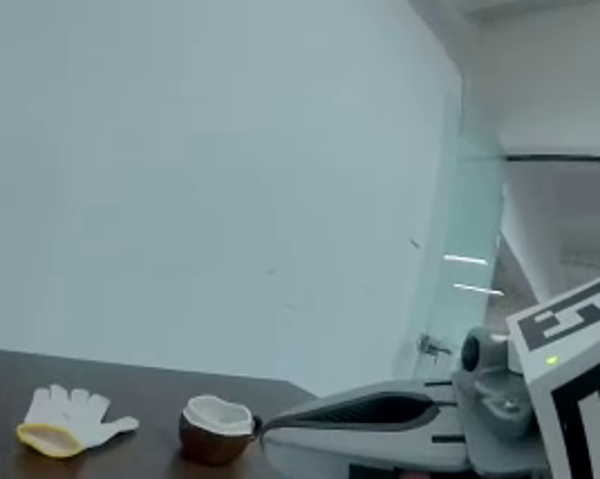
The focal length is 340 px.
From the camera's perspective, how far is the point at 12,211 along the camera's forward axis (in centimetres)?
54.7

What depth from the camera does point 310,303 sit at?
116.2 cm

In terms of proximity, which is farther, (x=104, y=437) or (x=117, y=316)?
(x=117, y=316)

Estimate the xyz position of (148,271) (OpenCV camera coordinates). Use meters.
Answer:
(-0.357, 0.066, 0.760)

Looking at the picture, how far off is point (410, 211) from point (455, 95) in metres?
0.90

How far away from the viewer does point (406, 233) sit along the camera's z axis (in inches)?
62.82

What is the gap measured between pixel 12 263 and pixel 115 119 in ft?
1.31

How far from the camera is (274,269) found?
1046mm

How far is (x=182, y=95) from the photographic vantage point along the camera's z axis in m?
0.84

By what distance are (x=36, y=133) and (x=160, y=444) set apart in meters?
0.67

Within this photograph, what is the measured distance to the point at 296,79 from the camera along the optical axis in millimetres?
1119

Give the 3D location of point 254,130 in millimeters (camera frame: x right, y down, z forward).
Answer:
(-119, -311, 993)

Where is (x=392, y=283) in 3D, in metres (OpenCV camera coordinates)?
(0.409, 0.178, 1.532)

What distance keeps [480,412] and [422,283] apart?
1.67 metres

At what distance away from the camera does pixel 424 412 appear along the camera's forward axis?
17.7cm

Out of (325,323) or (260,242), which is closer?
(260,242)

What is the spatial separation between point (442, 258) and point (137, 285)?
1.60 m

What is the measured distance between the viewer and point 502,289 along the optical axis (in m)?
2.73

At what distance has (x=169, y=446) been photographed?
0.37 m

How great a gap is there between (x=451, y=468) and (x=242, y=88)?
1016mm

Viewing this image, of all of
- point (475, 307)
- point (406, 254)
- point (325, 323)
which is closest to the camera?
point (325, 323)

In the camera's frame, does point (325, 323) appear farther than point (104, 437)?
Yes

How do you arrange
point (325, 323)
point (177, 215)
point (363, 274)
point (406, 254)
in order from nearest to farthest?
1. point (177, 215)
2. point (325, 323)
3. point (363, 274)
4. point (406, 254)
